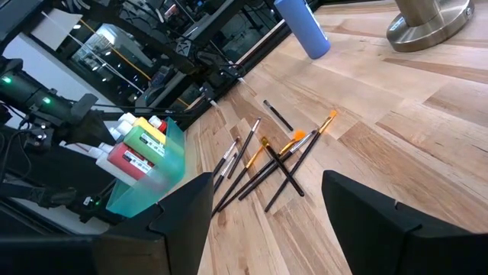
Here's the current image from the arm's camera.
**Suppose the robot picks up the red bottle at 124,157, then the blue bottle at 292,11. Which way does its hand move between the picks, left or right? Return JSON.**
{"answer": "right"}

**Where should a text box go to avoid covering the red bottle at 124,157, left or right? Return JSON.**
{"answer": "right"}

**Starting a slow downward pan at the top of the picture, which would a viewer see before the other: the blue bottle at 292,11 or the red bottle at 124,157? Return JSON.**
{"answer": "the blue bottle"}

